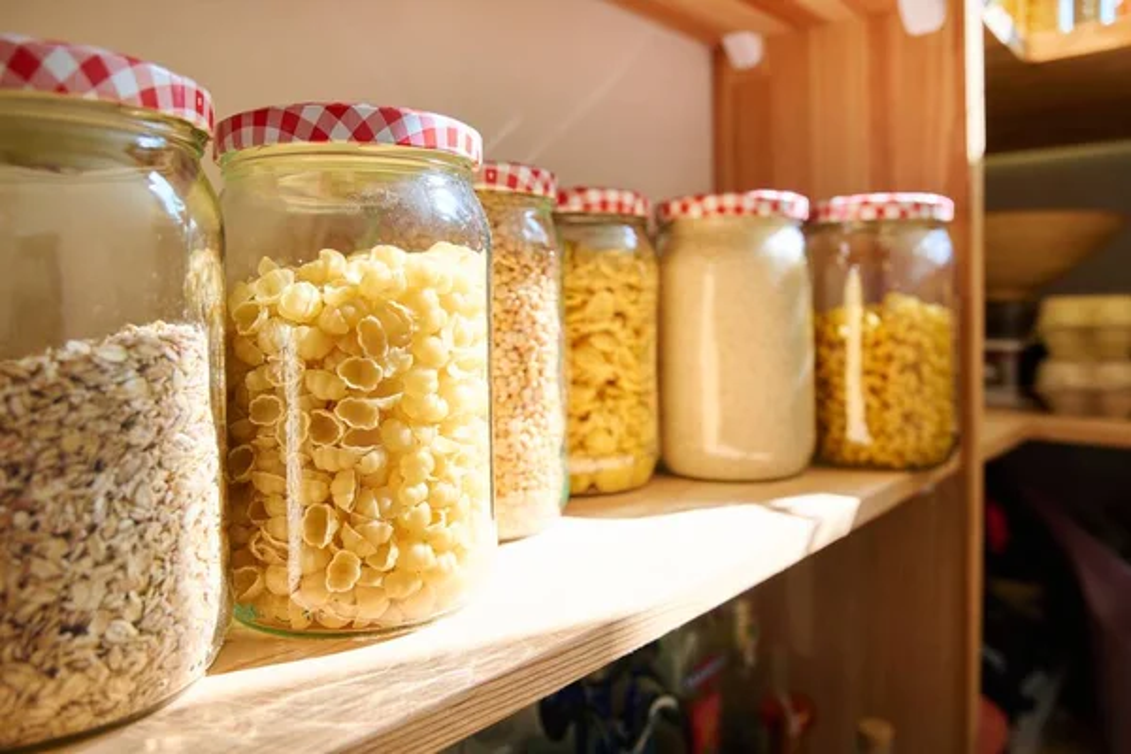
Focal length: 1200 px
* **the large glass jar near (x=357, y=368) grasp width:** 0.085 m
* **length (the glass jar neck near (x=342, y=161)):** 0.085 m
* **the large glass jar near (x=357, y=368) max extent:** 0.174 m
